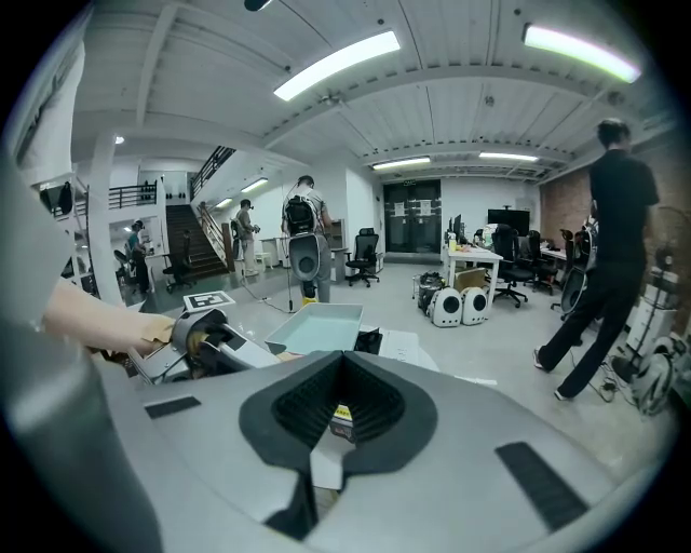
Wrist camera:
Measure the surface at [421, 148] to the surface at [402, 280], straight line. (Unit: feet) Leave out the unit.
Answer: 9.0
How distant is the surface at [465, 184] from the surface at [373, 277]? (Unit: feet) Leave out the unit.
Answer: 11.6
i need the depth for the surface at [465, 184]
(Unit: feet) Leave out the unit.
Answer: 11.1
